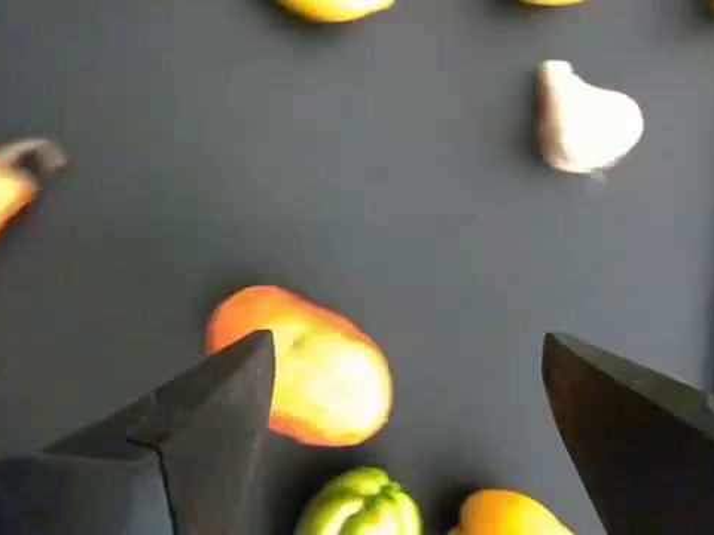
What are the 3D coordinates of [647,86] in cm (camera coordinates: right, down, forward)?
(18.6, -11.6, 30.3)

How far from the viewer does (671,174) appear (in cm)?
31.9

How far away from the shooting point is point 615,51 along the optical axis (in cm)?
29.2

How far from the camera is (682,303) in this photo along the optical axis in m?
0.338

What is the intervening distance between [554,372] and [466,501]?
0.239 m

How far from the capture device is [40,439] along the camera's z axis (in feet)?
0.746

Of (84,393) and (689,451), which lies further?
(84,393)

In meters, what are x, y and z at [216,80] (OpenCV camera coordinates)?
(-0.066, -0.088, 0.229)

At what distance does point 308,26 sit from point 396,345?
6.87 inches

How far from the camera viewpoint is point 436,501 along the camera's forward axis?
0.299 metres

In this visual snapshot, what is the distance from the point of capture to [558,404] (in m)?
0.097

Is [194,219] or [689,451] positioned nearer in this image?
[689,451]

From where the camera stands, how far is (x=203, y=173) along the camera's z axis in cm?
23.3

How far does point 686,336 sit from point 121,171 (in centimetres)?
38.1

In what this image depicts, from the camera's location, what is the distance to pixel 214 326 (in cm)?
21.3

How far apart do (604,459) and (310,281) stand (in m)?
0.189

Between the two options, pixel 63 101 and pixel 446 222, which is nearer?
pixel 63 101

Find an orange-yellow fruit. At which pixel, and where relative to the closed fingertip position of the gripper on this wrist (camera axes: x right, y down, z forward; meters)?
[301,366], offset (-0.036, 0.021, 0.089)
